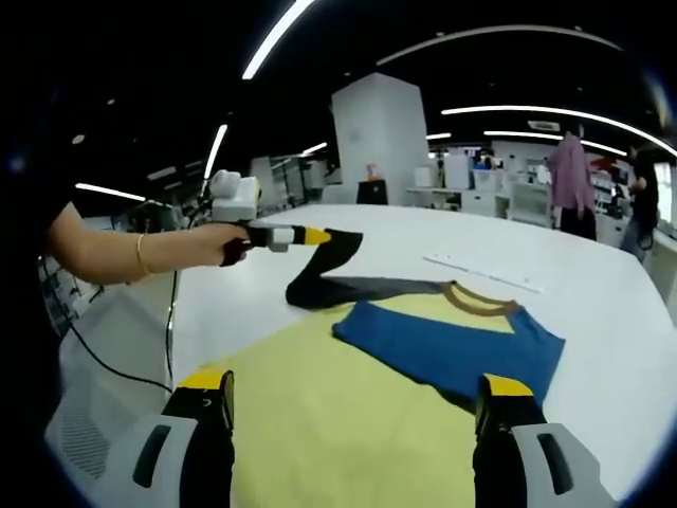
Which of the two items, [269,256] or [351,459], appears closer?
[351,459]

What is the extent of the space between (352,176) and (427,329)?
325.8 centimetres

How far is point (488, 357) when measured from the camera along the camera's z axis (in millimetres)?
214

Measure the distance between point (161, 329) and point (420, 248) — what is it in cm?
67.5

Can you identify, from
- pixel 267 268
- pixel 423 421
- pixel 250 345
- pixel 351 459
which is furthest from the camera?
pixel 267 268

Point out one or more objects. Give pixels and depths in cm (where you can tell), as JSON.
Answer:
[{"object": "white table", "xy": [592, 318]}, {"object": "dark grey sleeve", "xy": [323, 277]}, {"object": "blue sleeve", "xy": [444, 339], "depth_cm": 26.2}, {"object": "cable", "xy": [115, 372]}, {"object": "brown collar", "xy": [476, 301], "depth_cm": 32.4}, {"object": "thin pale strip", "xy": [481, 270], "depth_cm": 42.7}]

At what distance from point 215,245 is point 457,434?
0.35m

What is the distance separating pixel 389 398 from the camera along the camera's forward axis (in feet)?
0.66

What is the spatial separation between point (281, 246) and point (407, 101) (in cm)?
355.5

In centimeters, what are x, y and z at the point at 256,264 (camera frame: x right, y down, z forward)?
(-29.1, -2.8, 65.3)

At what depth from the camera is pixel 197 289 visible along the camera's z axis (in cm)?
53.3

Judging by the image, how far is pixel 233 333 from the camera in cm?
33.4

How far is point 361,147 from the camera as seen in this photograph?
2852mm

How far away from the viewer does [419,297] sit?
36.2 centimetres

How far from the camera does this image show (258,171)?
14.554 feet

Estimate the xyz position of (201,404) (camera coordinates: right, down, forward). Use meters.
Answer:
(-0.059, 0.052, 0.063)

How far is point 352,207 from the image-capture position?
1.41 m

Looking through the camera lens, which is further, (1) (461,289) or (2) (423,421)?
(1) (461,289)
